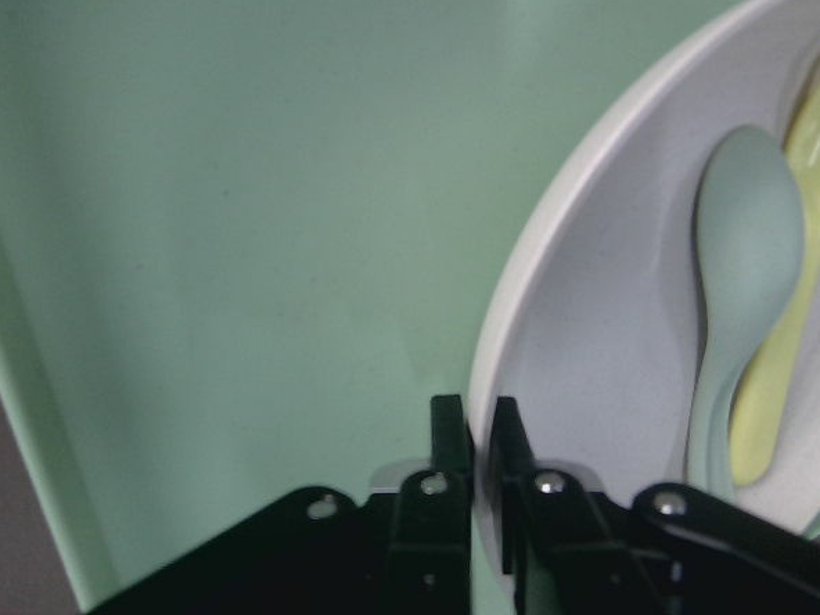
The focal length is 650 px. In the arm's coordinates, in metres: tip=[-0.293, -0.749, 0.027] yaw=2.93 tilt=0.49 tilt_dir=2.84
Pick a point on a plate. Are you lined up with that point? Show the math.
Plate: pixel (592, 337)
Spot straight below the gripper: (423, 394)
Offset right in the image: about 0.036 m
Offset up in the image: about 0.020 m
Image right, in the arm's axes = (cos(yaw), sin(yaw)) = (cos(2.93), sin(2.93)) = (-0.978, 0.210)
Image up, in the arm's axes = (-sin(yaw), cos(yaw)) = (-0.210, -0.978)
Move = offset right * image right + offset up * image up = 0.036 * (-0.978, 0.210) + 0.020 * (-0.210, -0.978) = (-0.039, -0.012) m
New position = tip + move = (-0.293, -0.749) + (-0.039, -0.012) = (-0.332, -0.761) m
Distance to move = sqrt((-0.039)^2 + (-0.012)^2) = 0.041 m
Lined up (within 0.02 m)? 0.041 >= 0.02, so no
